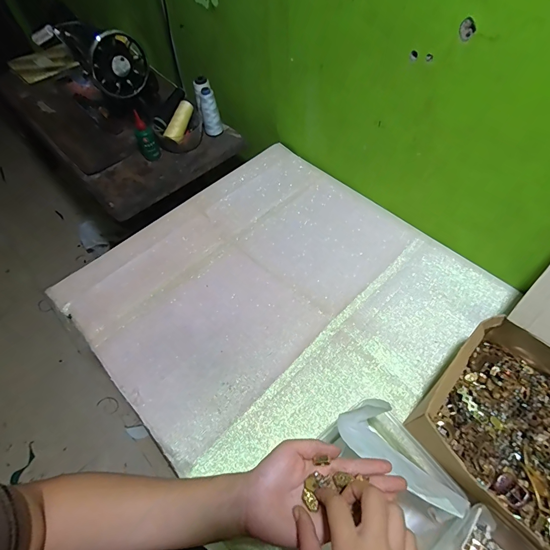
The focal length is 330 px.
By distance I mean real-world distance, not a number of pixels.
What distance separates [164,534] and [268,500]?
96 mm

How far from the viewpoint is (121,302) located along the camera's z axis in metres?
0.617

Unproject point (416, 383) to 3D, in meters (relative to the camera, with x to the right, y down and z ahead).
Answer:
(0.217, 0.166, 0.508)

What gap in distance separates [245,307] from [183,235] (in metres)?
0.216

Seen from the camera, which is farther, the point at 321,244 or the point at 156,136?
the point at 156,136

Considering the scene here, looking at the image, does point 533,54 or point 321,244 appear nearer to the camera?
point 533,54

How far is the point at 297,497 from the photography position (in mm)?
316

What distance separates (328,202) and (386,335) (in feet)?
1.026

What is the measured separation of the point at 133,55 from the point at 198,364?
68.8cm

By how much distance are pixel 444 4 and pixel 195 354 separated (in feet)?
1.990

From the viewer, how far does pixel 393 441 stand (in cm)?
46.8

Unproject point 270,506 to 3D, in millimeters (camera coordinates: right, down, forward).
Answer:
(-4, 210, 301)

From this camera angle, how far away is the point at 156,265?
65.9cm

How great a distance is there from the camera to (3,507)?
0.244 metres

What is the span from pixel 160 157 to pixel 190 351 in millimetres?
523

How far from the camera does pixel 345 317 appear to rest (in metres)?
0.577

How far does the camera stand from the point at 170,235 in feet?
2.266

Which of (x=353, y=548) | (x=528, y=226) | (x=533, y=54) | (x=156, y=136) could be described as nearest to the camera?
(x=353, y=548)

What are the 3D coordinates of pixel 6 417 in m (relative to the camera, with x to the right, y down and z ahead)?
(-0.975, 0.516, 1.202)

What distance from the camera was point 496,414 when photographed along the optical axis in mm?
455

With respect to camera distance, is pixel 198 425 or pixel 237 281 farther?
pixel 237 281

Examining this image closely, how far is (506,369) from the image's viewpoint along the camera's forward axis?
484 mm

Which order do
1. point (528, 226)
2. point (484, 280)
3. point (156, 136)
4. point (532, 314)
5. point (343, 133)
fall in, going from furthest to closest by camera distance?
point (156, 136) → point (343, 133) → point (484, 280) → point (528, 226) → point (532, 314)
